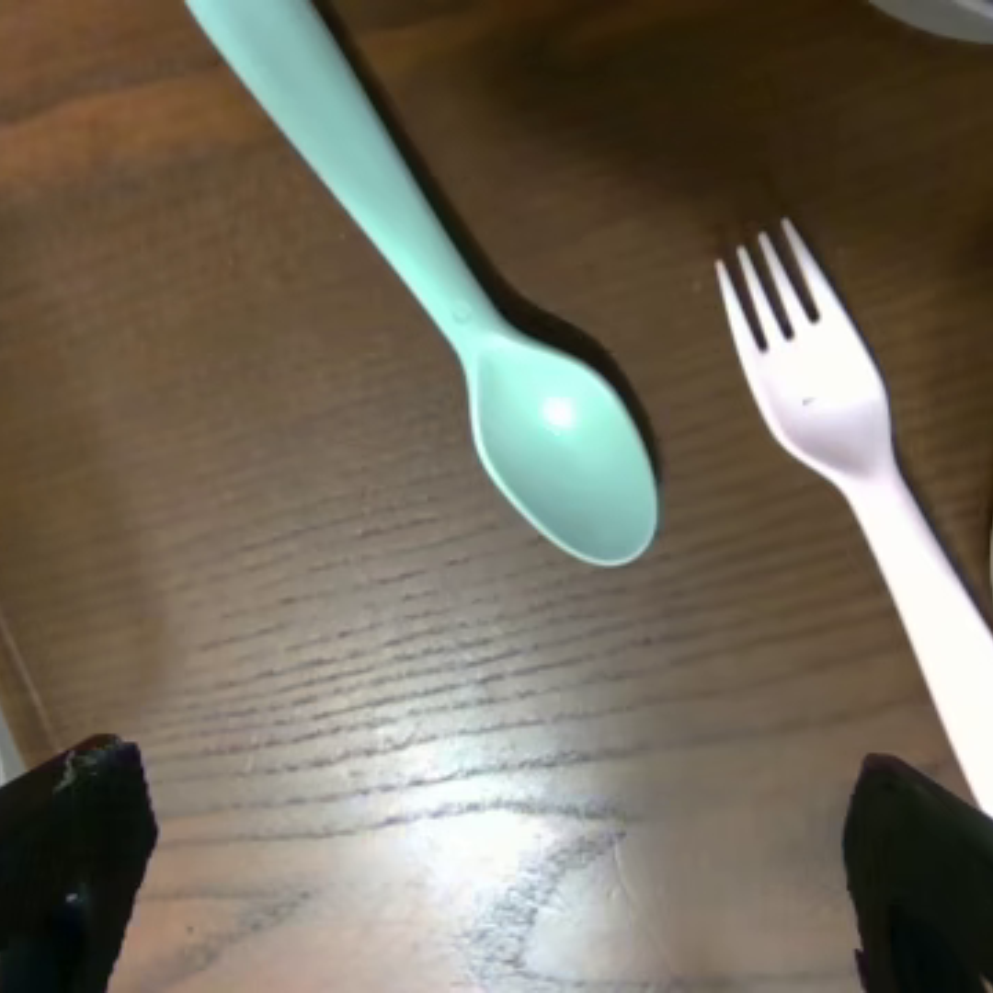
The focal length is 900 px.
1. If the mint spoon near <558, 439> and the white fork near <809, 368> swapped places, which way would the mint spoon near <558, 439> have to move across the image, left or right?
right
2. Suppose the frame were flipped horizontally; would the mint spoon near <558, 439> then be leftward of the white fork near <809, 368>?
no
